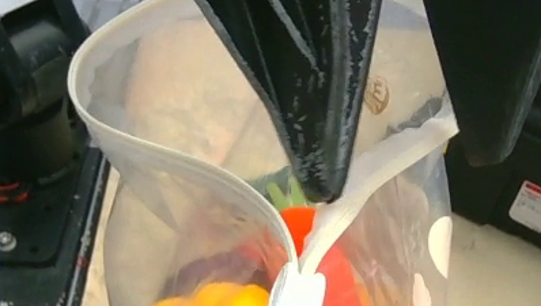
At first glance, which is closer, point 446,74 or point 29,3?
point 446,74

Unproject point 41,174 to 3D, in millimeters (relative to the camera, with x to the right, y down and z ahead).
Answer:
(-175, 17, 457)

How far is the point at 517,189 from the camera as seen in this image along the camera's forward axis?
1.434ft

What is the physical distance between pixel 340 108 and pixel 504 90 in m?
0.07

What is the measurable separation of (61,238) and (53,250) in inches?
0.53

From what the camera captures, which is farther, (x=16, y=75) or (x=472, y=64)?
(x=16, y=75)

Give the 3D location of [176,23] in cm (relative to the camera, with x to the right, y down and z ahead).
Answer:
(-3.8, -5.2, 24.5)

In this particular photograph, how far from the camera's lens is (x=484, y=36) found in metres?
0.18

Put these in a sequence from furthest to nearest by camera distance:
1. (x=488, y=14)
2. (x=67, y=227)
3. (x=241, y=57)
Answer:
1. (x=67, y=227)
2. (x=488, y=14)
3. (x=241, y=57)

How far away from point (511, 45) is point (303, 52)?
0.242 feet

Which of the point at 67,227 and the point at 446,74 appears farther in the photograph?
the point at 67,227

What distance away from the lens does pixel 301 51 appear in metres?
0.14

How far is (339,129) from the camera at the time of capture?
141 millimetres

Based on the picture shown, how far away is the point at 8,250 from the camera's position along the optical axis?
41.5cm

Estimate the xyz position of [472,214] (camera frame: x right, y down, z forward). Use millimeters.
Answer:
(165, 50, 475)

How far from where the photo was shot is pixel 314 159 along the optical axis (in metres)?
0.15

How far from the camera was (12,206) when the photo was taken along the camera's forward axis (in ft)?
1.46

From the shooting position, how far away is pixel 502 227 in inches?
18.42

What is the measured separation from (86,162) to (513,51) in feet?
1.26

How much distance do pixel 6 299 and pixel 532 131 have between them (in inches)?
14.53

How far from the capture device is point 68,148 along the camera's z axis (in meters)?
0.47

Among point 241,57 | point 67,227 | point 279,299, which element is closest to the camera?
point 279,299

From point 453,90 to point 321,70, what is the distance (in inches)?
2.98
